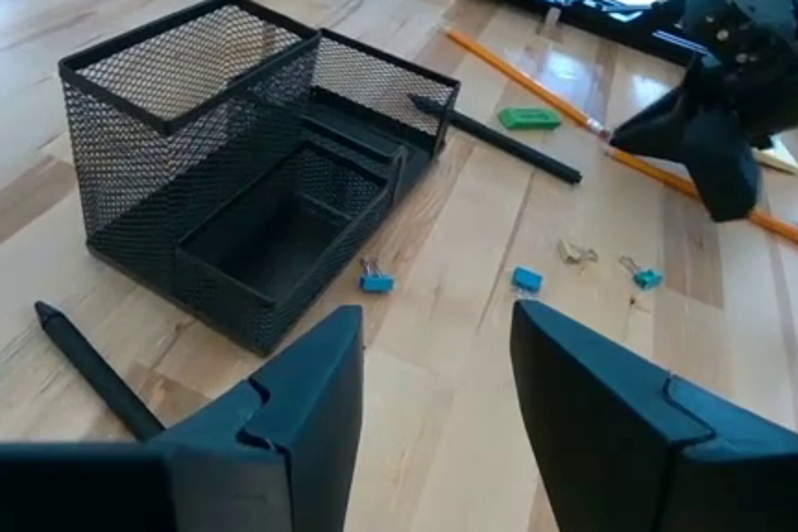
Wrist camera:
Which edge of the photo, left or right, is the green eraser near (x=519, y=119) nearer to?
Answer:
Right
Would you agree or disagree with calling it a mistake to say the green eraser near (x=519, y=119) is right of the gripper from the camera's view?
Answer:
Disagree
